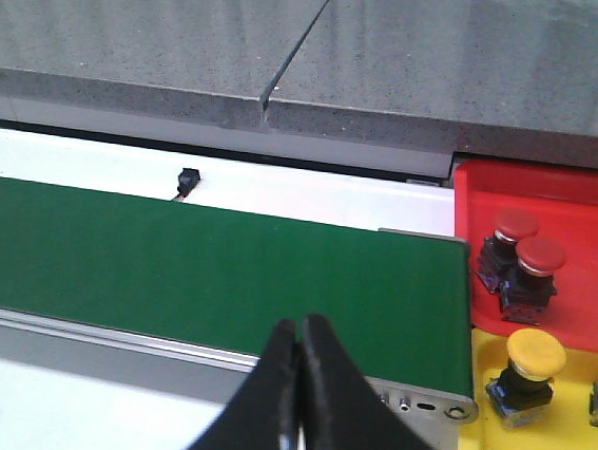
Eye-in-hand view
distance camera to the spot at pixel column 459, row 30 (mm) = 753
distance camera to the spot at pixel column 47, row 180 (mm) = 640
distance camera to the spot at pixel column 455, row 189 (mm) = 568
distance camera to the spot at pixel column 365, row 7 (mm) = 828
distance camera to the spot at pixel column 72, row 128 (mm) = 709
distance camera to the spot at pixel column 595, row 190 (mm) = 578
